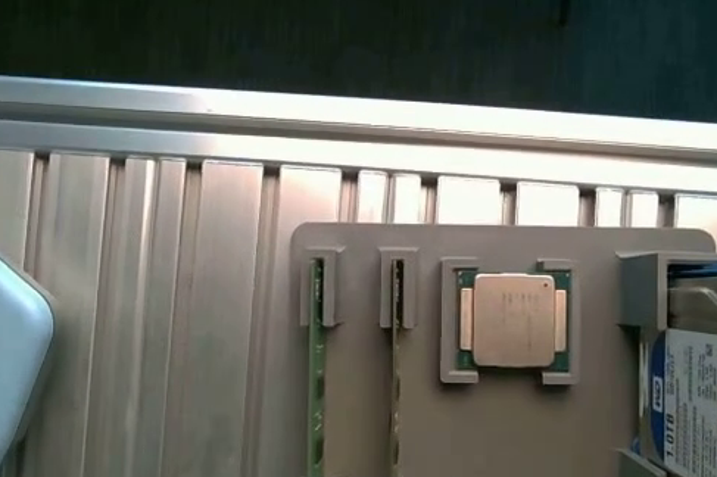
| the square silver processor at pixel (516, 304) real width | 0.037 m |
